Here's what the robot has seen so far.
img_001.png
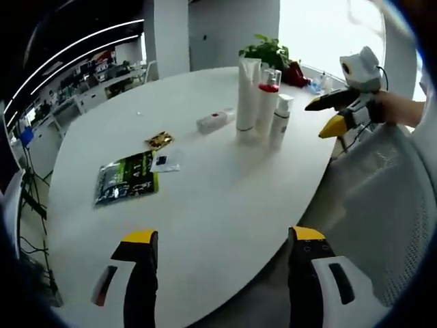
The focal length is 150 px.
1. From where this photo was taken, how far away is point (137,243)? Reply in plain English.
Estimated at 7.5 centimeters.
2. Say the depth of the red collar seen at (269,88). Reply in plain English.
The red collar seen at (269,88) sits about 26.2 centimeters away.
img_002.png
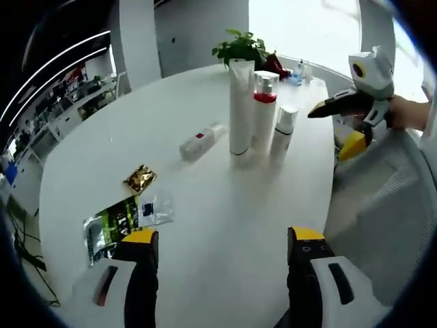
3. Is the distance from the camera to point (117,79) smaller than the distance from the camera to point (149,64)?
yes
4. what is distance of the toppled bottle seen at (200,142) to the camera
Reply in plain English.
29.7 centimeters or so.
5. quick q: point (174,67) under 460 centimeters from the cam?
yes
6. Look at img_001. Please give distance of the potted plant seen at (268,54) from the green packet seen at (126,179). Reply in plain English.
Roughly 100.7 centimeters.
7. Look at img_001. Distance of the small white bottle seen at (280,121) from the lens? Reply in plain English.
It's roughly 26.9 centimeters from the lens.
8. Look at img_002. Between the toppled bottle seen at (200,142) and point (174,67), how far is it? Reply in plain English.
Straight line: 339.3 centimeters.
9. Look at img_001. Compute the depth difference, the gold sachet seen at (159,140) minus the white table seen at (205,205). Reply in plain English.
It's 11.7 centimeters farther away.
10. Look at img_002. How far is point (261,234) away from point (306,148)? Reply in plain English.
Best guess: 24.5 centimeters.
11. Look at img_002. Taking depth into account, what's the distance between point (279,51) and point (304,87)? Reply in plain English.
My estimate is 155.8 centimeters.
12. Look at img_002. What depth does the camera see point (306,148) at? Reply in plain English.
Roughly 31.4 centimeters from the viewpoint.
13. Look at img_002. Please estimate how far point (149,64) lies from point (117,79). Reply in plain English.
Just about 138.8 centimeters.
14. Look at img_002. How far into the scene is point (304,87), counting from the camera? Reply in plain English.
Approximately 74.8 centimeters.
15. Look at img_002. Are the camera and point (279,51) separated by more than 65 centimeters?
yes
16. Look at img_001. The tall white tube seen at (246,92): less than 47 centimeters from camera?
yes
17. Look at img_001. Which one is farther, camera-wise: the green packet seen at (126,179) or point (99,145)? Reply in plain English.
It's point (99,145).
